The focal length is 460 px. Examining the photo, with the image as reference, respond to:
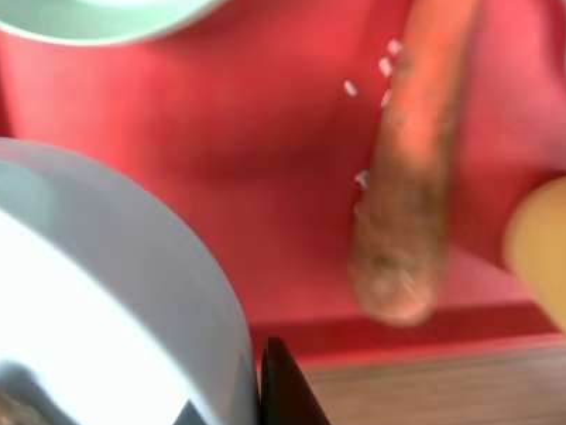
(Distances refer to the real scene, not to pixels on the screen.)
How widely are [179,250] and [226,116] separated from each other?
0.10 metres

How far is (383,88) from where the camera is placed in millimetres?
178

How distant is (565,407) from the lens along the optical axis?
25.3cm

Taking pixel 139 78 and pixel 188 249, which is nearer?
pixel 188 249

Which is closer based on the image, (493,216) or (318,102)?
(318,102)

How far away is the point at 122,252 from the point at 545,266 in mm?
164

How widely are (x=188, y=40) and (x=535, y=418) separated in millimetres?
258

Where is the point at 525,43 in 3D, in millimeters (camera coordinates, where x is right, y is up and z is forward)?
(93, 65, 179)

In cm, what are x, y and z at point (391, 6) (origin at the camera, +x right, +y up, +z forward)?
(4.0, 7.6, 16.8)

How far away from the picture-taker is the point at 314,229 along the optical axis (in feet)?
0.65

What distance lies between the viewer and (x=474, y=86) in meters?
0.18

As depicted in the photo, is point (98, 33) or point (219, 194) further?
point (219, 194)

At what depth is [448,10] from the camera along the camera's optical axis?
15.3 centimetres

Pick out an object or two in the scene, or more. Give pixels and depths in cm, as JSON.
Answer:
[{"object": "carrot", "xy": [425, 154], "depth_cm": 16.2}, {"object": "pale blue bowl", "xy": [17, 294], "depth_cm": 10.6}, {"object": "red tray", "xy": [227, 126], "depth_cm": 17.7}]

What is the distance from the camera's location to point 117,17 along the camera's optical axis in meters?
0.15

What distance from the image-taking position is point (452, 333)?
0.21 meters

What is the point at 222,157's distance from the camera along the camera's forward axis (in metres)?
0.18

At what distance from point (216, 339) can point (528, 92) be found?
16.9 cm
